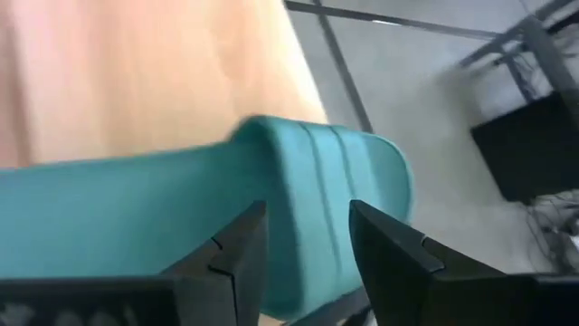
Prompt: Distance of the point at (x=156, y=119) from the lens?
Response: ~182 mm

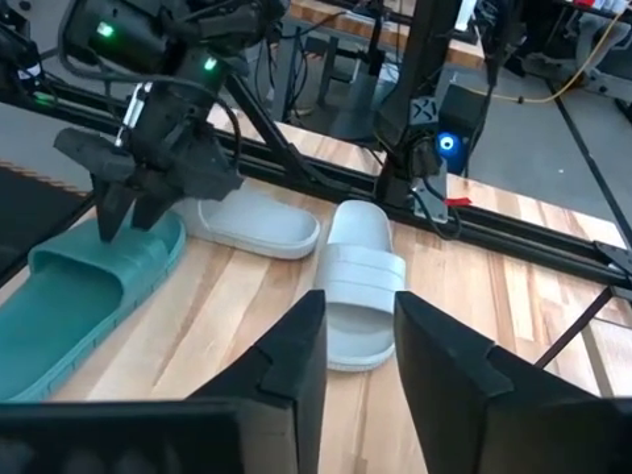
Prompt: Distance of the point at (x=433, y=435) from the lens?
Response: ~81 mm

